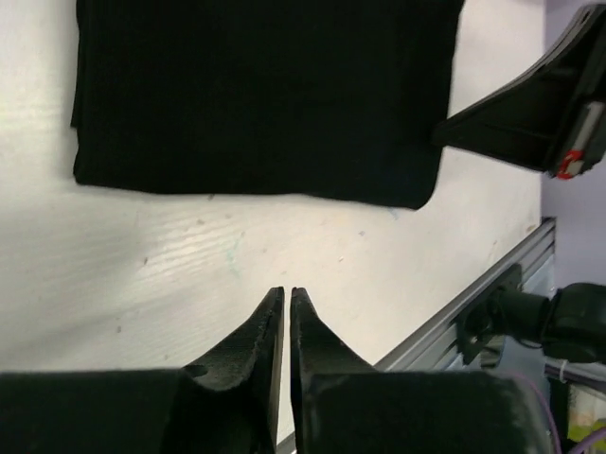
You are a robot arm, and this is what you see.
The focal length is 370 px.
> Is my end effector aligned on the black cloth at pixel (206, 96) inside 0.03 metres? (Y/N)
N
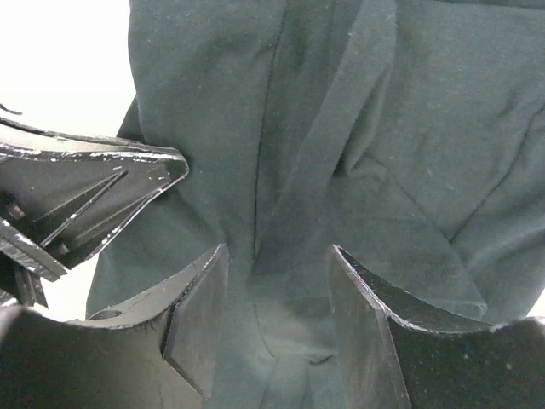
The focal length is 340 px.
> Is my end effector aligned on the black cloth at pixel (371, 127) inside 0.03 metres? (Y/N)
N
